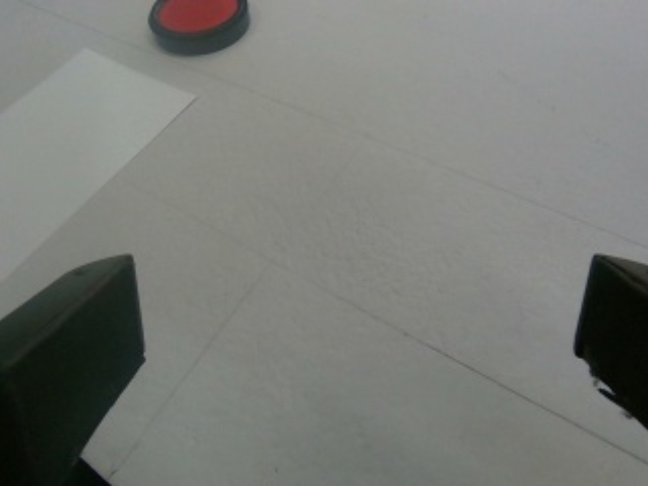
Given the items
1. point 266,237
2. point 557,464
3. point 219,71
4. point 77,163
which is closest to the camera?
point 557,464

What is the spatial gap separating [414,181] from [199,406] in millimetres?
147

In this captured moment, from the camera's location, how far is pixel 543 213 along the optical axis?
214mm

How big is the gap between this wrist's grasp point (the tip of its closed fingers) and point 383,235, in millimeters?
103

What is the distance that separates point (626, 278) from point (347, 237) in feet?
0.466

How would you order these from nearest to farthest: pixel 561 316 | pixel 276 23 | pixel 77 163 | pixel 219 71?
pixel 561 316 < pixel 77 163 < pixel 219 71 < pixel 276 23

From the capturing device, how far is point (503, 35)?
0.944 feet

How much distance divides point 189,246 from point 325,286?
0.071 metres

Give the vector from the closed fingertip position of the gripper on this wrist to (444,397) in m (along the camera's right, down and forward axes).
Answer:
(0.040, 0.054, 0.059)

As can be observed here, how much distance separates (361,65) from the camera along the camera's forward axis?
27.8 centimetres

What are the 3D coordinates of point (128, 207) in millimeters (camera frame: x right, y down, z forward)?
(-103, -19, 229)

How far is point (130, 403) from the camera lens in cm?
17.7

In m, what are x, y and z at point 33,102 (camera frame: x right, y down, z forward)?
(-0.186, -0.090, 0.277)

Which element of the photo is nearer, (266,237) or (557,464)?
(557,464)

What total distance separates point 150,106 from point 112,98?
0.093 ft

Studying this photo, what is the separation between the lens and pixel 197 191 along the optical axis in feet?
0.762

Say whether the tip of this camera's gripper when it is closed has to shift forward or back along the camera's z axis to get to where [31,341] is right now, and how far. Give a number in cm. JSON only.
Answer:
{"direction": "back", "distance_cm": 5.4}

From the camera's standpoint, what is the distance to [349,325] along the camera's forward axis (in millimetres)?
190

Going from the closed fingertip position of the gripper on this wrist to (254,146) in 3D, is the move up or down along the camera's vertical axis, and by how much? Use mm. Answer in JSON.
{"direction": "up", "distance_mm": 60}

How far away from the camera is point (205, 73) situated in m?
0.282

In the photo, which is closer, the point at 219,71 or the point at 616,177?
the point at 616,177

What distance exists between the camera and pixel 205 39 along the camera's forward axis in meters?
0.285

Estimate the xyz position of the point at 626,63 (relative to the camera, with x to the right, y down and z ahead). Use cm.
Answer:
(18.3, -10.8, 26.7)

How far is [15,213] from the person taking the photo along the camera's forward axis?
0.231m

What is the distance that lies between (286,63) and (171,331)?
0.185 m

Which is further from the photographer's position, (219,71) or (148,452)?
(219,71)

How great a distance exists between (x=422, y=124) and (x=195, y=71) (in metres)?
0.150
